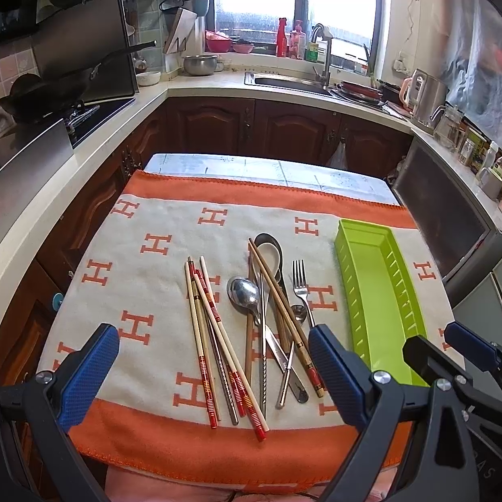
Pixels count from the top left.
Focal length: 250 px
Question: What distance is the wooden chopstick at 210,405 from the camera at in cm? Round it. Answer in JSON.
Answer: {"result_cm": 24}

